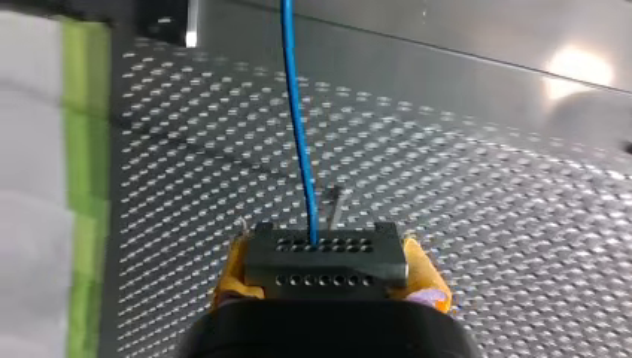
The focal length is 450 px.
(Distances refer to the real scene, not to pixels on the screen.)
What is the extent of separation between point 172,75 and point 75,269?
28.4 cm

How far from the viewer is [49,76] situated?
462 millimetres

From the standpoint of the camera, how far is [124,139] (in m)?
0.48

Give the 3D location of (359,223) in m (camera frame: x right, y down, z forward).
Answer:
(0.044, 0.033, 0.470)

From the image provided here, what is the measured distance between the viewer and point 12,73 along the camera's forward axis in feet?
1.54

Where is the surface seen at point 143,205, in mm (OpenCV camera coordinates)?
(-195, 15, 503)

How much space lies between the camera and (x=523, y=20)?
1.237ft

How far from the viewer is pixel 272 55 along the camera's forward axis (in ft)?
1.38

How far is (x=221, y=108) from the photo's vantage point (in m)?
0.45

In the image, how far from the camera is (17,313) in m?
0.61

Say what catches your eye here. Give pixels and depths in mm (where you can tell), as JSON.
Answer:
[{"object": "blue cable", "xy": [297, 118]}, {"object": "perforated table", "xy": [483, 194], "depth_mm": 438}, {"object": "black connector", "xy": [325, 261]}]

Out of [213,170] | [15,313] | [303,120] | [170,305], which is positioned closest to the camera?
[303,120]

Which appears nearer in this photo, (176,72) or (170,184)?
(176,72)

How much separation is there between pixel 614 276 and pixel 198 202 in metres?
0.43

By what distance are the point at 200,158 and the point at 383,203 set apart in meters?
0.20

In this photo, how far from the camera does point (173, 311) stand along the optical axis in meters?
0.55

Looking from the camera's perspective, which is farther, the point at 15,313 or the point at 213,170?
the point at 15,313

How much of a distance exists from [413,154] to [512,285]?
17.6 cm
